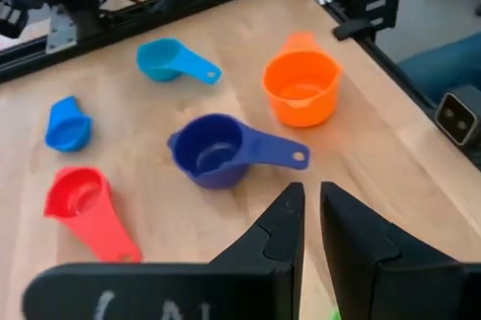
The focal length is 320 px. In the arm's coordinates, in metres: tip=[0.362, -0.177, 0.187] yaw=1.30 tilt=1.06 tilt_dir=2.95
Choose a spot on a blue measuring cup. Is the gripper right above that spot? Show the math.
Blue measuring cup: at (166, 60)
Where the gripper would land: below the image
Gap right in the image ≈ -0.203 m
Gap up in the image ≈ 0.332 m
Image right, in the arm's axes = (cos(yaw), sin(yaw)) = (cos(1.30), sin(1.30)) = (0.267, 0.964)
Image up, in the arm's axes = (-sin(yaw), cos(yaw)) = (-0.964, 0.267)
Move = gap right × image right + gap up × image up = -0.203 × (0.267, 0.964) + 0.332 × (-0.964, 0.267) = (-0.374, -0.107) m
New position = tip + move = (0.362, -0.177) + (-0.374, -0.107) = (-0.012, -0.284) m
Distance to move = √((-0.374)² + (-0.107)²) = 0.389 m
Lined up (within 0.02 m)? 0.389 ≥ 0.02, so no
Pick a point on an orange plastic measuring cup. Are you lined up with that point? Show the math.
Orange plastic measuring cup: at (302, 73)
Where the gripper would land: below the image
Gap right in the image ≈ -0.010 m
Gap up in the image ≈ 0.266 m
Image right, in the arm's axes = (cos(yaw), sin(yaw)) = (cos(1.30), sin(1.30)) = (0.267, 0.964)
Image up, in the arm's axes = (-sin(yaw), cos(yaw)) = (-0.964, 0.267)
Move = gap right × image right + gap up × image up = -0.010 × (0.267, 0.964) + 0.266 × (-0.964, 0.267) = (-0.259, 0.061) m
New position = tip + move = (0.362, -0.177) + (-0.259, 0.061) = (0.103, -0.116) m
Distance to move = √((-0.259)² + 0.061²) = 0.266 m
Lined up (within 0.02 m)? 0.266 ≥ 0.02, so no
